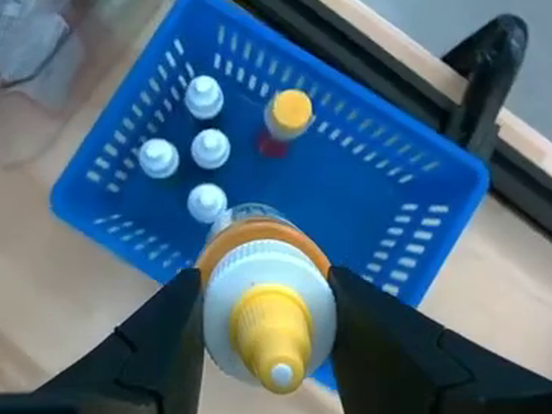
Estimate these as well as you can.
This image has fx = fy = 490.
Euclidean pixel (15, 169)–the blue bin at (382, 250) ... 197 millimeters
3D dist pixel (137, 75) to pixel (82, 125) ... 69 millimeters
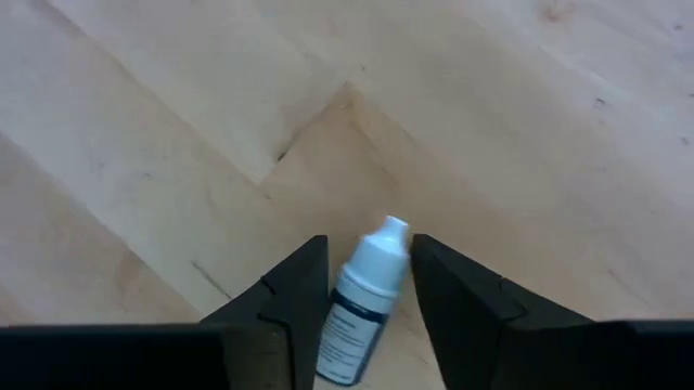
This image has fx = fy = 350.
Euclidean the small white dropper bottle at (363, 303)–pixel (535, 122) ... 72 millimeters
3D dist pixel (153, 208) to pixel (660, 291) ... 160 millimeters
